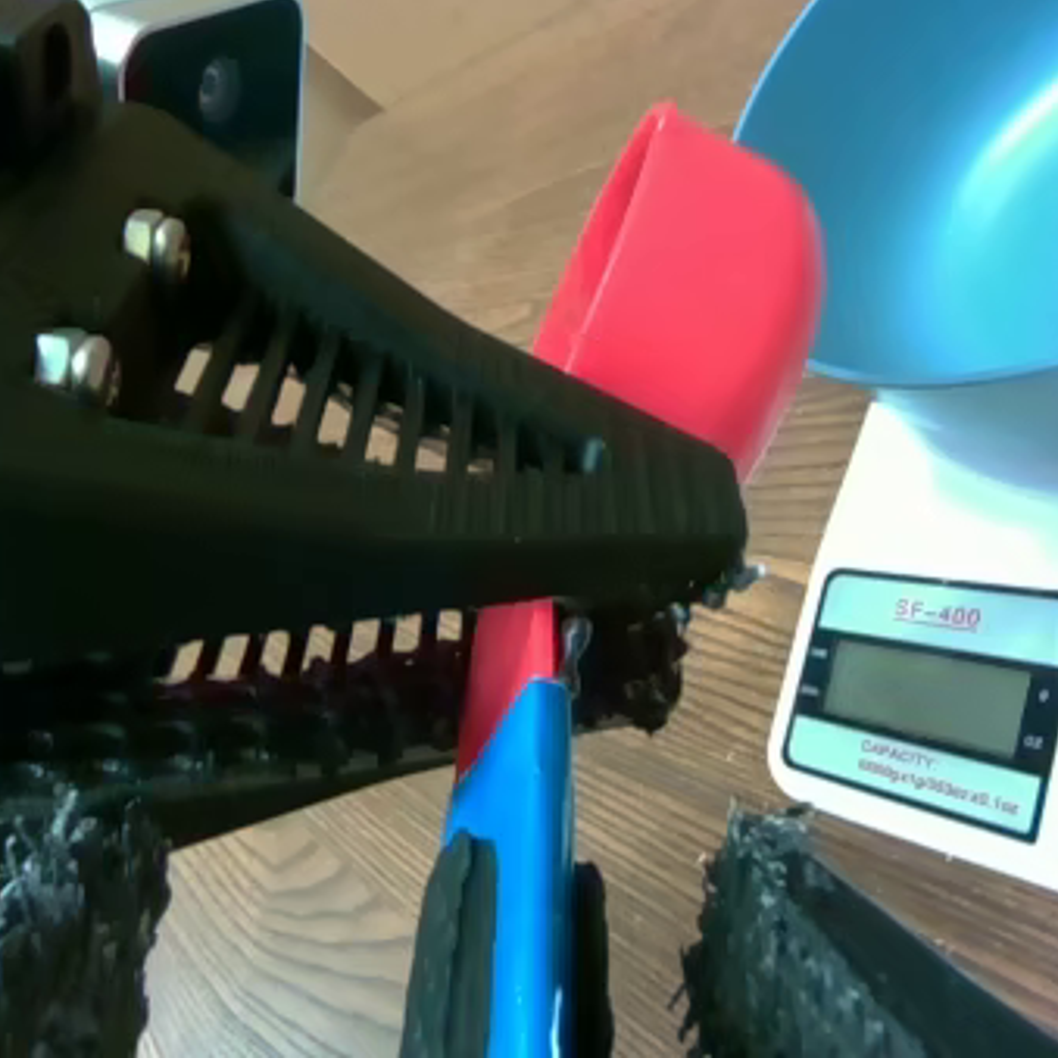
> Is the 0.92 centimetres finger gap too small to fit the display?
yep
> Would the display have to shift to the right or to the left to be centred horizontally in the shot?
left
